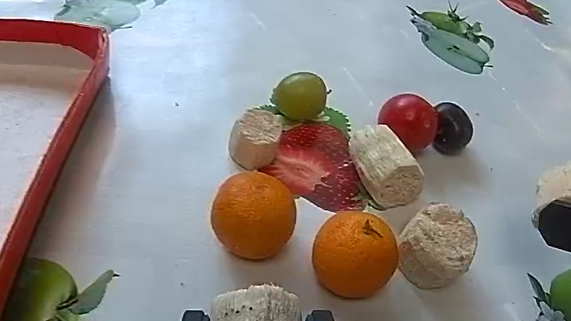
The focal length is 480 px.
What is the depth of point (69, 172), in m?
0.217
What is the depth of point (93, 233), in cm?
19.8
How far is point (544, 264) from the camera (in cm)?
21.6
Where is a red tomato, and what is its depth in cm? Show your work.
Location: (403, 112)
Edges: (389, 99), (433, 139)
Size in pixels = sqrt((433 - 389)**2 + (139 - 99)**2) = 59 px
Physical size ~ 3.1 cm
Distance from the camera = focal length * physical size / size in pixels = 480 * 3.1 / 59 = 25.2 cm
